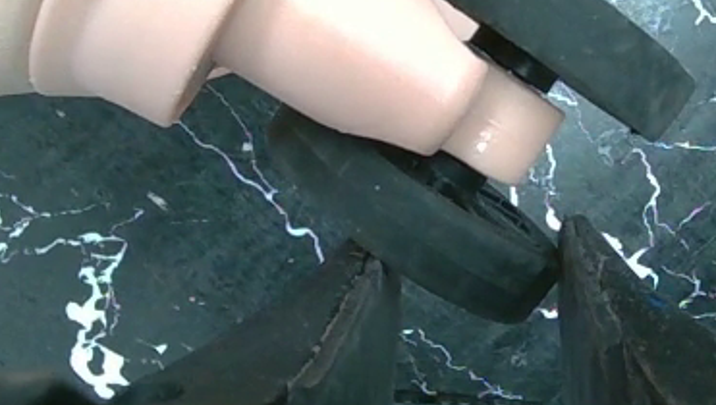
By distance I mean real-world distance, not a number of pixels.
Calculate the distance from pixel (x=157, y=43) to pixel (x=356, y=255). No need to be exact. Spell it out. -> four centimetres
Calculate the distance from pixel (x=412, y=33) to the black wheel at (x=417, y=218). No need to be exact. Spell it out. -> three centimetres
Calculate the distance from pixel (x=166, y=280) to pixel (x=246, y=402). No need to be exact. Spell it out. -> twenty-six centimetres
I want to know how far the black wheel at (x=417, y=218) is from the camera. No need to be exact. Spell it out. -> twelve centimetres
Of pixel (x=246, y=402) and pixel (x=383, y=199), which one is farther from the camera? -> pixel (x=383, y=199)
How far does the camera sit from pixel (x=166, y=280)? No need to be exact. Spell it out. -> thirty-two centimetres
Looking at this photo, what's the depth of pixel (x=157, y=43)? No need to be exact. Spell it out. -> nine centimetres
